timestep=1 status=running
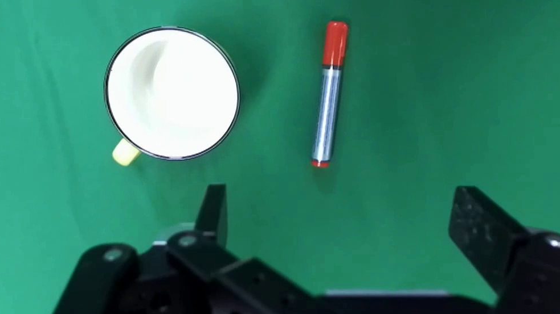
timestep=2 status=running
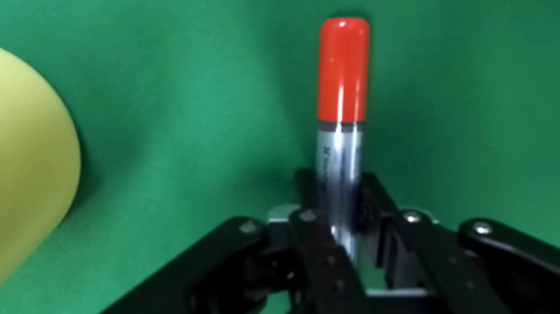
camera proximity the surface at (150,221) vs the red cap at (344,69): red cap at (344,69)
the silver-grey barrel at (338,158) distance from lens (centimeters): 16
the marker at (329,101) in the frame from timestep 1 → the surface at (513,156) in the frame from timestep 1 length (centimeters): 19
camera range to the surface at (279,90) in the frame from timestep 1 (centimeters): 38
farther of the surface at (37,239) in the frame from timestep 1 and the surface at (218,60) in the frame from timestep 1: surface at (37,239) in the frame from timestep 1
